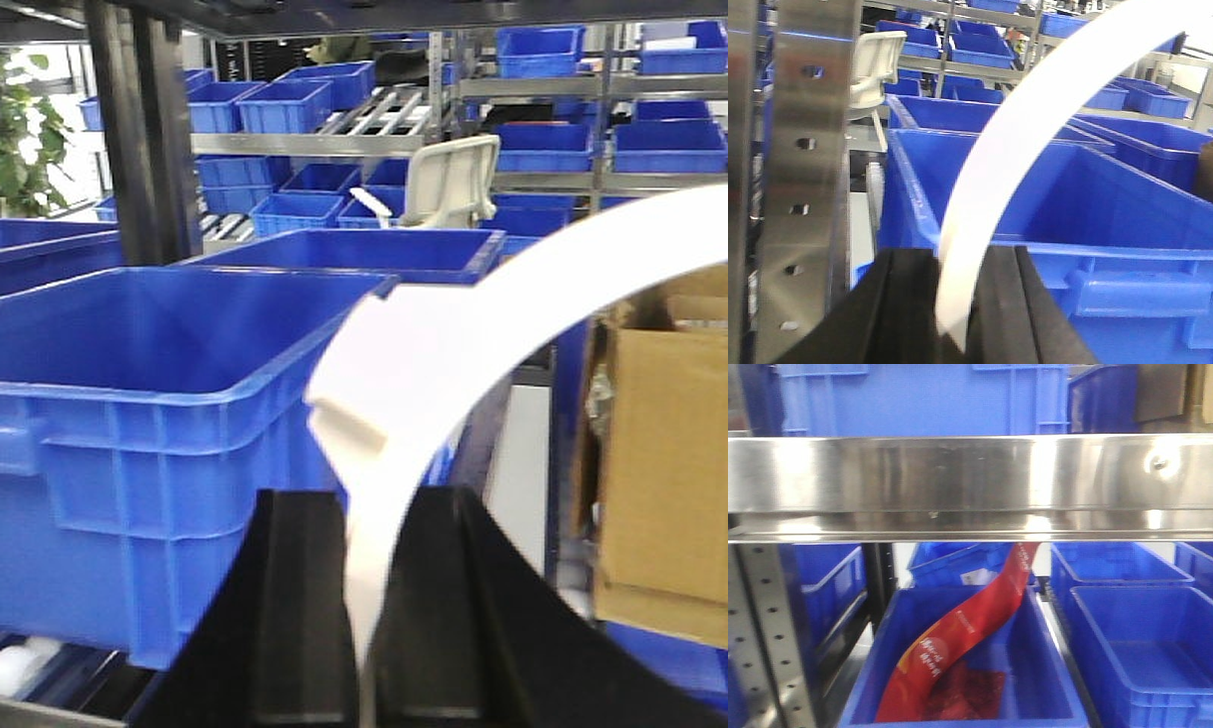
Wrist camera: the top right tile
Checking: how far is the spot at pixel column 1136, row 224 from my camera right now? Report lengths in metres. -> 0.63m
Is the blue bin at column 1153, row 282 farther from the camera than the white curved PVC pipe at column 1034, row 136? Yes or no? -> yes
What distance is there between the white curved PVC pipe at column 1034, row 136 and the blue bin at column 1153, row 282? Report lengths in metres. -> 0.31m
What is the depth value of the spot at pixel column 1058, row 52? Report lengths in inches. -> 4in
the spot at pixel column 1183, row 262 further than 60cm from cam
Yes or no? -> no
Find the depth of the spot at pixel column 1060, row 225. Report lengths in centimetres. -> 80cm
